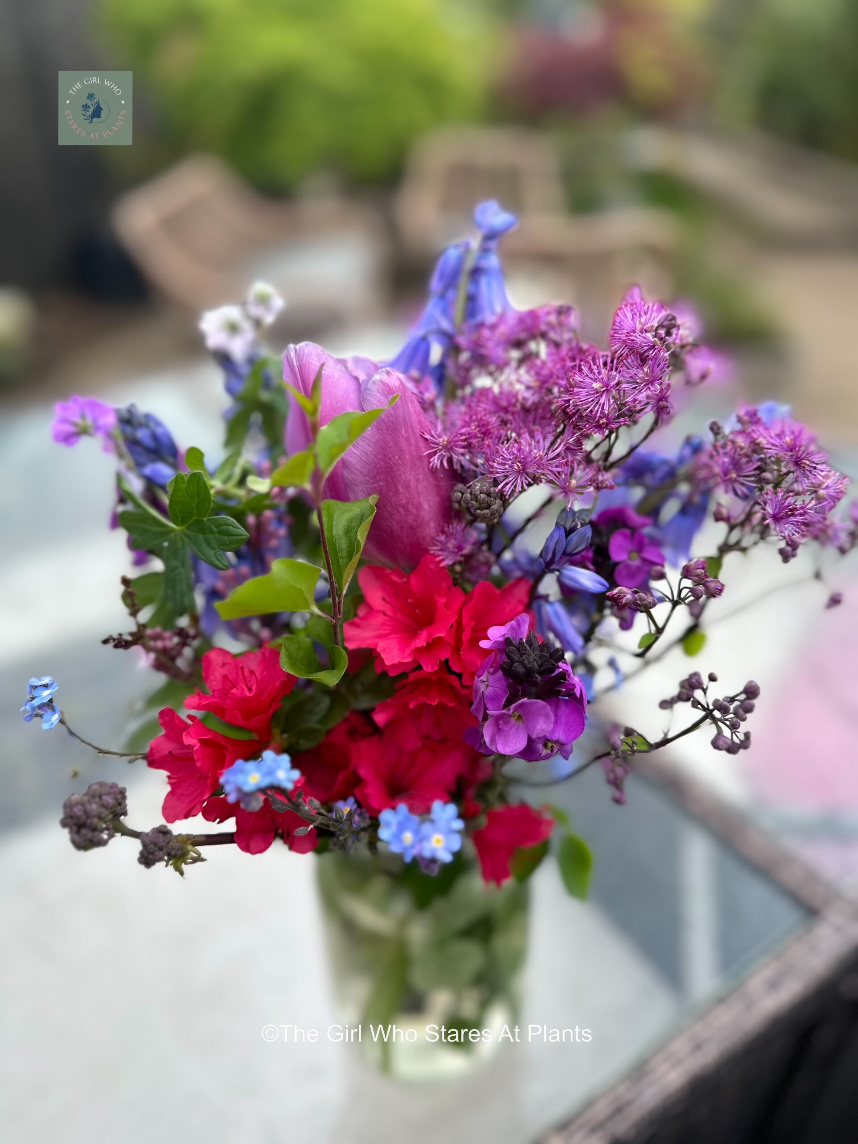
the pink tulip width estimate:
4.0cm
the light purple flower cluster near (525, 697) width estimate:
4.6cm
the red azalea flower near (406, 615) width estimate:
4.1cm
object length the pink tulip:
8.2cm
